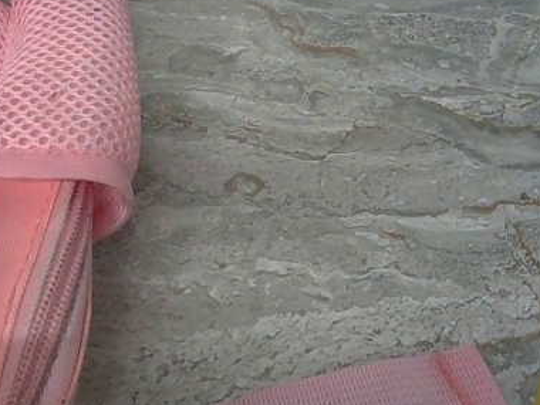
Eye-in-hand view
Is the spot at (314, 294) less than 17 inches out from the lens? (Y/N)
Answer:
Y
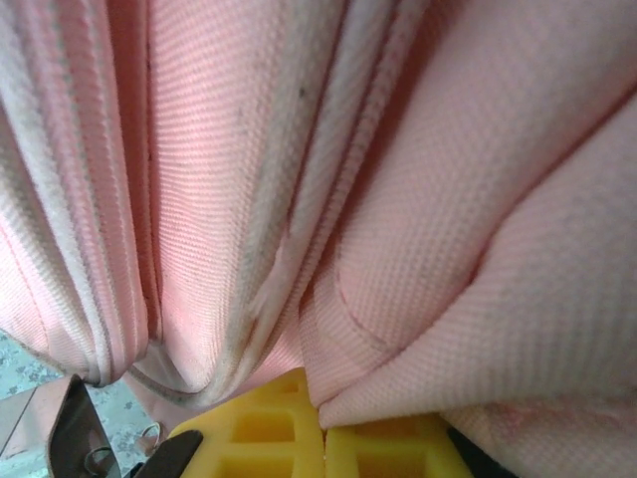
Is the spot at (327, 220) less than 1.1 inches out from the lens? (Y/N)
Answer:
N
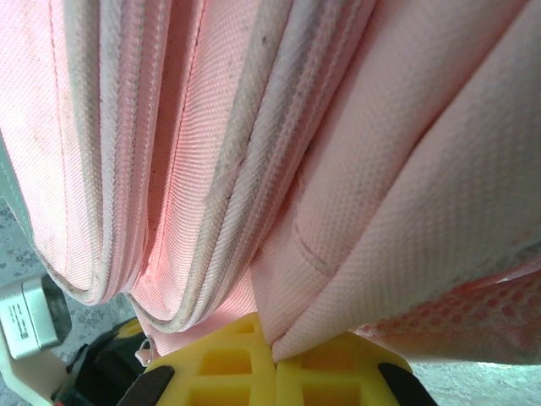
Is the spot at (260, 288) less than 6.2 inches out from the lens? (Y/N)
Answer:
Y
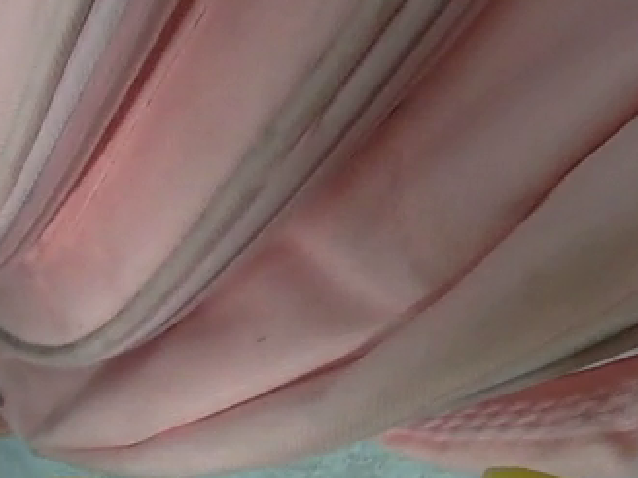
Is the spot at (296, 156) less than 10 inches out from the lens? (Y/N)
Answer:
Y
